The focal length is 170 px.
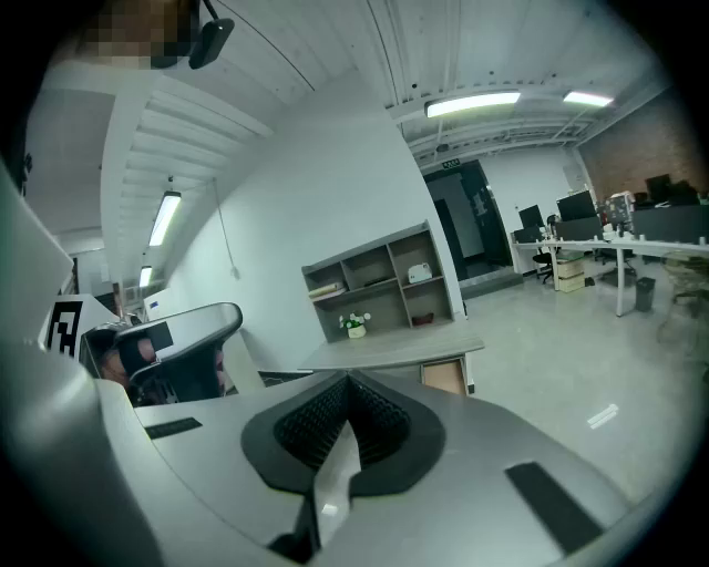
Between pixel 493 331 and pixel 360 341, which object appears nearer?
pixel 360 341

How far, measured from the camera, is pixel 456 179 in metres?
3.146

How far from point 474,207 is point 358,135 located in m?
3.540

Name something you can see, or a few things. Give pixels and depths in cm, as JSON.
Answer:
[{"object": "grey desk", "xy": [391, 352], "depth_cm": 76.6}]

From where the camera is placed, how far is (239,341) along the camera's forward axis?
4.495 ft

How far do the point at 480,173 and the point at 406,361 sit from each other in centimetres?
375.9

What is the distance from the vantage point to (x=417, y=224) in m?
0.915

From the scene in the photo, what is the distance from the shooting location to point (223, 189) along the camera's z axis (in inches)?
55.51

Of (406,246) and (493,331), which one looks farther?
(493,331)

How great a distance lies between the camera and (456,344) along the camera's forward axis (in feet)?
2.023

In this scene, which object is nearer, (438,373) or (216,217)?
(438,373)

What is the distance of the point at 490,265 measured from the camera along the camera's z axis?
3018 mm

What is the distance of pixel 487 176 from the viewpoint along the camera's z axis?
2268mm

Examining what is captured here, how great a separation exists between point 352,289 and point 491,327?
5.893 feet

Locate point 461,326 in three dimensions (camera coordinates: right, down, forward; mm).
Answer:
(549, 203, 744)

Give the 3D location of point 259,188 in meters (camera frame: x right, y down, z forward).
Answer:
(-0.820, -0.859, 1.240)

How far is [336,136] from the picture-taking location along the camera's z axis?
3.116ft

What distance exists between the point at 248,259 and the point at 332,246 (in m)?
0.893
